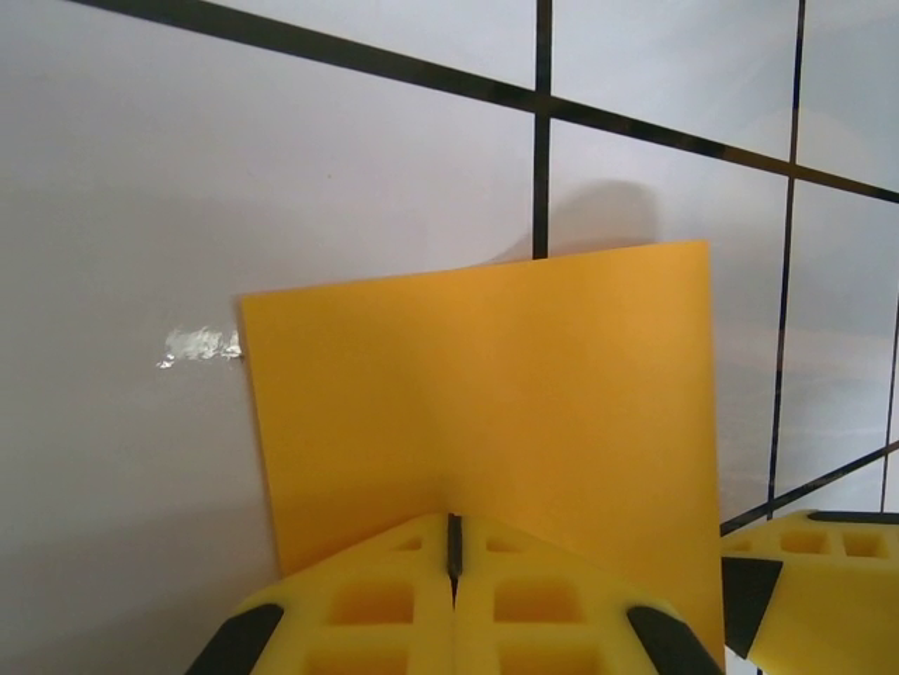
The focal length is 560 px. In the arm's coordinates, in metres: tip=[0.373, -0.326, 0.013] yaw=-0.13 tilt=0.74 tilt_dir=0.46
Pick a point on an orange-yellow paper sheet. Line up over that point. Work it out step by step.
Orange-yellow paper sheet: pixel (535, 397)
Going straight down, the gripper lands at: (443, 536)
Error right in the picture ≈ 0.015 m
Error up in the picture ≈ 0.024 m
Picture right, in the arm's axes = (cos(yaw), sin(yaw)) = (cos(-0.13), sin(-0.13)) = (0.992, -0.130)
Picture up, in the arm's axes = (-sin(yaw), cos(yaw)) = (0.130, 0.992)
Move = error right * picture right + error up * picture up = 0.015 * (0.992, -0.130) + 0.024 * (0.130, 0.992) = (0.018, 0.022) m
Goal = tip + move = (0.373, -0.326) + (0.018, 0.022) = (0.391, -0.304) m
Distance to move = sqrt(0.018^2 + 0.022^2) = 0.028 m
Already lined up (within 0.02 m)? 0.028 >= 0.02, so no
